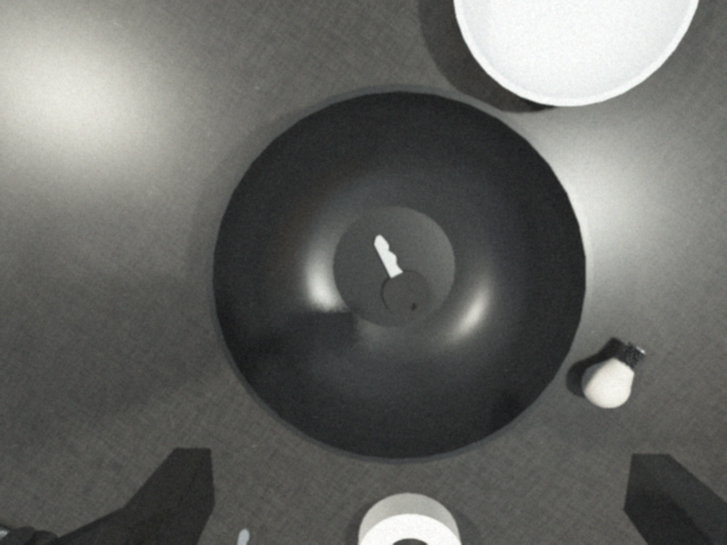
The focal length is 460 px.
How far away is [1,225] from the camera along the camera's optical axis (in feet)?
0.868

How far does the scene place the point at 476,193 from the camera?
0.237 metres

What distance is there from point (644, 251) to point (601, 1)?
0.129 m

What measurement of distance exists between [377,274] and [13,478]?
262mm

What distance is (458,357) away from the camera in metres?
0.250

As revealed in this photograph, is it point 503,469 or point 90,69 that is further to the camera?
point 503,469

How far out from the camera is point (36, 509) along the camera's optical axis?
0.958ft

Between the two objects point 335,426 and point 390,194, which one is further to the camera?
point 390,194

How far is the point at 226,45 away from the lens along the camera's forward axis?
0.244 metres

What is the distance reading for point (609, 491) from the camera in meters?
0.274

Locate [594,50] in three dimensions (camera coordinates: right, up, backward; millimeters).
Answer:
(116, 111, -232)

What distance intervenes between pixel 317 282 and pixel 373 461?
0.317ft

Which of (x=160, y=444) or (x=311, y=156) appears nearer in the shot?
(x=311, y=156)

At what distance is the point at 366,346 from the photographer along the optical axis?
260 millimetres

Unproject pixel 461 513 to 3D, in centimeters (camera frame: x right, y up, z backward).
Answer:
(5.9, -14.6, -28.0)

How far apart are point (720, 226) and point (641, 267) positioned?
0.149ft

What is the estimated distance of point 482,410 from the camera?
0.225 metres

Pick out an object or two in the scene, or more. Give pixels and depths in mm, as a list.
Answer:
- key [402,285]: 252 mm
- bulb [612,378]: 242 mm
